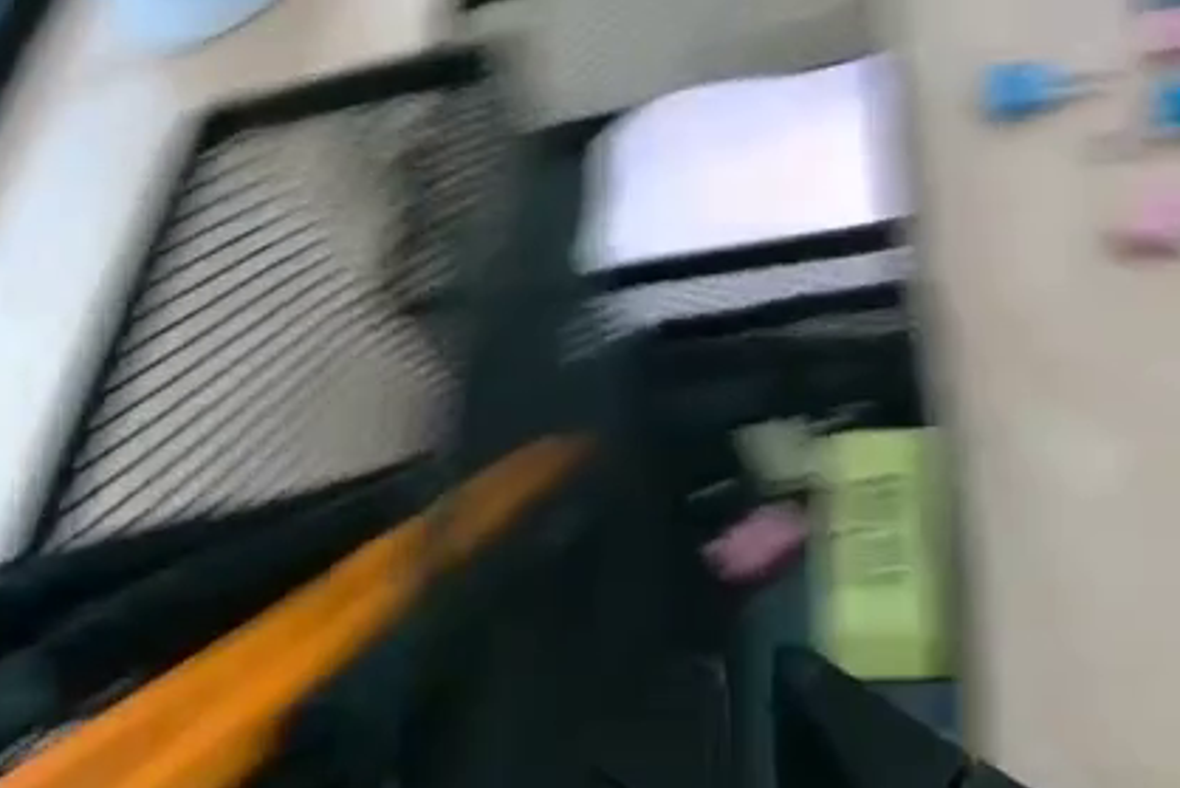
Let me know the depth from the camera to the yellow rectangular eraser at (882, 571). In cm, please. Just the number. 18.2
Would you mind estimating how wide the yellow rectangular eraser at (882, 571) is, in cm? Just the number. 2.3
